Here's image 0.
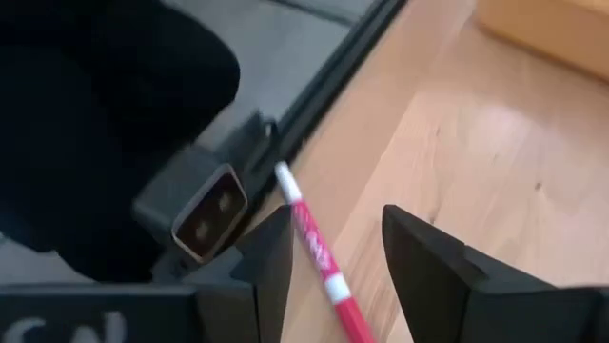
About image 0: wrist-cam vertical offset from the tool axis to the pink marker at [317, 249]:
down by 0.055 meters
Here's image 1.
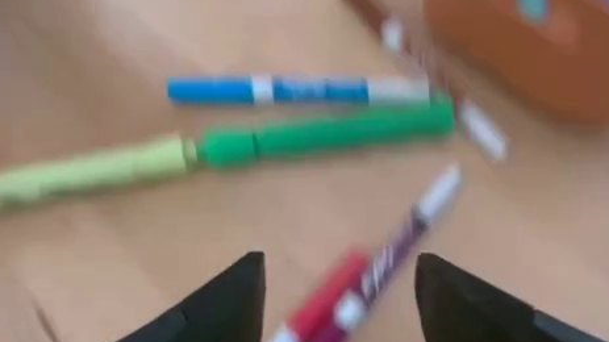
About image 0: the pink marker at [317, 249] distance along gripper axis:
0.063 meters
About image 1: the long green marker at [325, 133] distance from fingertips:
0.120 meters
